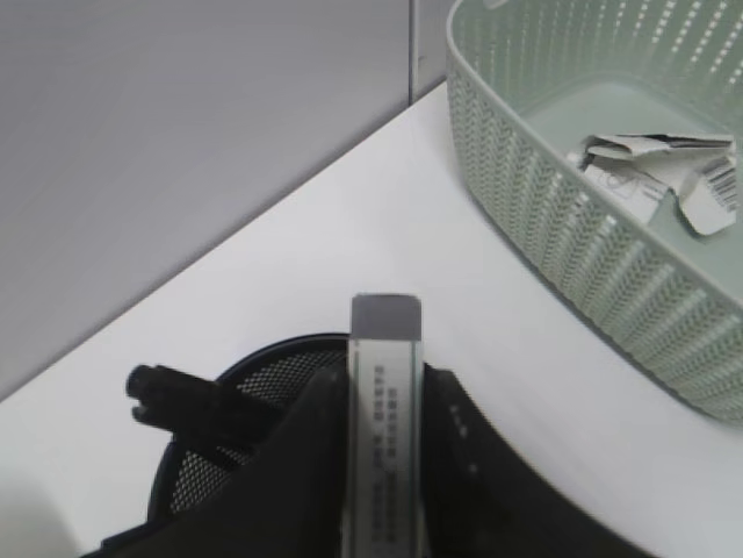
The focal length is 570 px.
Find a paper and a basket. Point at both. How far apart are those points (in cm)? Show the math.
Paper: pixel (633, 167), depth ≈ 28.3 cm
Basket: pixel (548, 72), depth ≈ 30.3 cm
Difference across the image ≈ 6.4 cm
Depth difference = 30.3 − 28.3 = 2.0 cm
Distance = √(difference across the image² + depth difference²) = √(6.4² + 2.0²) = 6.7 cm
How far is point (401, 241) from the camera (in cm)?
28.1
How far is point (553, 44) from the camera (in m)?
0.291
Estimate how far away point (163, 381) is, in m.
0.122
